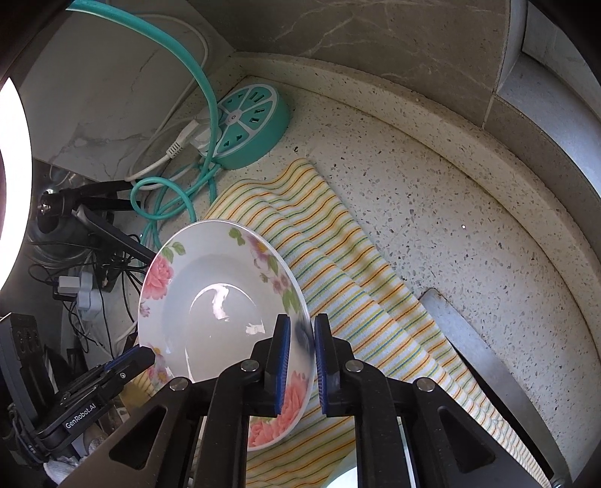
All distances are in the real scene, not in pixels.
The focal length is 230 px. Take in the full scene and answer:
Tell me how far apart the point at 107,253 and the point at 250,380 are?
18.15 inches

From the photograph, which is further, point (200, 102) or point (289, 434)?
point (200, 102)

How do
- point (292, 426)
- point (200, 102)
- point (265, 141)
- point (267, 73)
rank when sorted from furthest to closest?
point (200, 102) > point (267, 73) > point (265, 141) > point (292, 426)

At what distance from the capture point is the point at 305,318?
121mm

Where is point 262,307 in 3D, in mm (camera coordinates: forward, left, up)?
(162, 28, -33)

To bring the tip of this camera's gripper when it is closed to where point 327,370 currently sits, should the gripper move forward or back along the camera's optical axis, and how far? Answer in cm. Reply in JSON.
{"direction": "back", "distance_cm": 5.2}

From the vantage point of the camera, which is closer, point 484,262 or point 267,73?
point 484,262

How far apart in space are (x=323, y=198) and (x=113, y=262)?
0.26 m

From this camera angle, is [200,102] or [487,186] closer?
[487,186]

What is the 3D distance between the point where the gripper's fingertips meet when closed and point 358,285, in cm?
5.9

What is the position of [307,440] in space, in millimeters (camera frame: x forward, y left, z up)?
(137, -4, -136)

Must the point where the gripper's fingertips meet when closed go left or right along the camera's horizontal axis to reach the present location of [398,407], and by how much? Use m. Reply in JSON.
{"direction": "right", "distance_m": 0.032}

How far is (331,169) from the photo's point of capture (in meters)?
0.20

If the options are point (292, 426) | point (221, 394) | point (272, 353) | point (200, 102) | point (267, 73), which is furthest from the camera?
point (200, 102)

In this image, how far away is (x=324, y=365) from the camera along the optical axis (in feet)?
0.26

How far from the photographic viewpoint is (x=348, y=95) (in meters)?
0.18

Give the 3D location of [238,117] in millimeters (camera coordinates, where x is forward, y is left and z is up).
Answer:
(221, 72, 163)

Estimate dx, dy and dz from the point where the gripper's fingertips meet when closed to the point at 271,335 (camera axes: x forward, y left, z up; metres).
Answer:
(0.031, 0.023, -0.018)

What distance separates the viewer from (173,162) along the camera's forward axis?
30.6 cm

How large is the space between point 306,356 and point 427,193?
155 mm

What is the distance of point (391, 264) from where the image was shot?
170 mm

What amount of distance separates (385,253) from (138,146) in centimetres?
37.3

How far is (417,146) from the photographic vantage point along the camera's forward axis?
0.565 ft

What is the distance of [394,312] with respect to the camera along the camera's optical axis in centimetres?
15.6

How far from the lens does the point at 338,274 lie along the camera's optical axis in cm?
15.8

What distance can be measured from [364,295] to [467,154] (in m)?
0.14

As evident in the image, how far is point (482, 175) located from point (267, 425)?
24.3 centimetres
